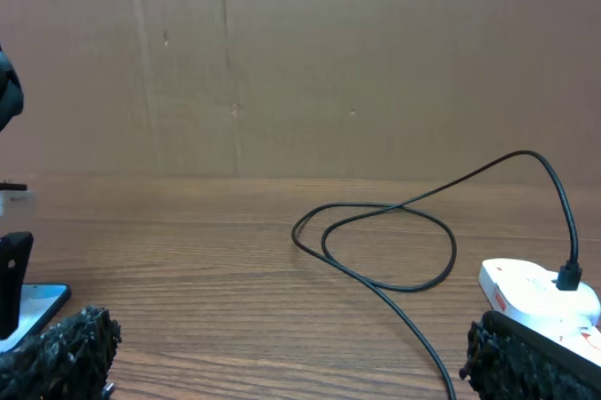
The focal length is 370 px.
Is 70 cm more than the distance from the fingertips to the socket at (530, 288)? Answer yes or no. Answer: Yes.
What's the sideways correction so the jaws line up with the phone at (39, 303)? Answer: Left by 25.2 cm.
Would moving the gripper 12 cm in its pointing direction leave it still before the phone at (39, 303)? Answer yes or no. Answer: Yes.
